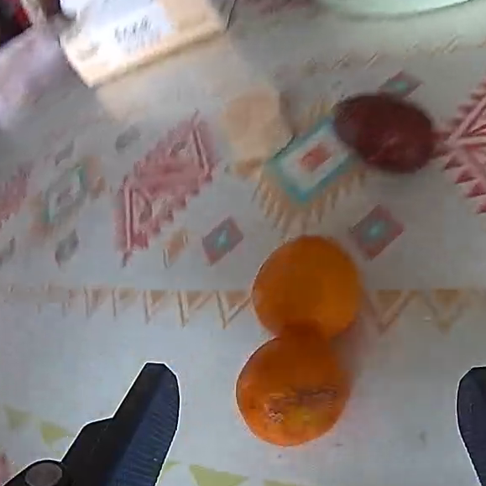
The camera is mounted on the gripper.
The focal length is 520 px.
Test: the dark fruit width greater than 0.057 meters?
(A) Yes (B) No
B
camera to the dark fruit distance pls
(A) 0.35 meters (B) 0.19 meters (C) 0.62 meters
B
